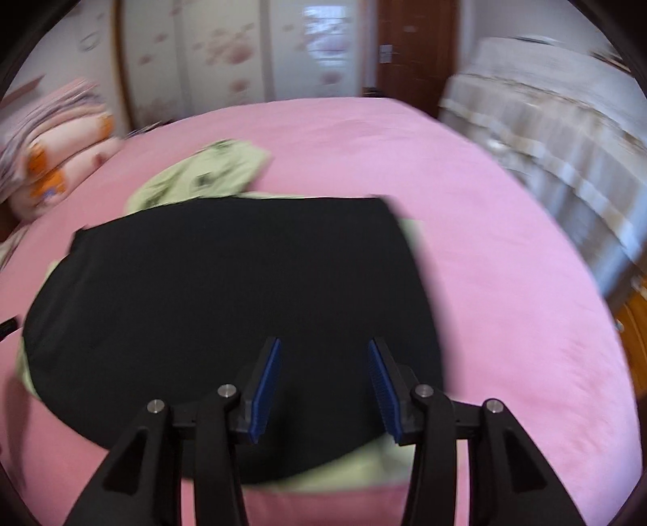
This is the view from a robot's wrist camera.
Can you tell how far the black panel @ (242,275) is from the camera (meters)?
0.216 meters.
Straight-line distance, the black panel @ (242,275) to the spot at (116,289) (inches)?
6.3 inches.
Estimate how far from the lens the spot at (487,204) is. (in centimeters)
31.4 centimeters.
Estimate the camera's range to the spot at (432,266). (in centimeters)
23.4 centimeters.
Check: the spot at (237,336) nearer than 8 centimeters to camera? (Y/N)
N.
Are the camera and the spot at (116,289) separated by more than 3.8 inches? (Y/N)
Y.
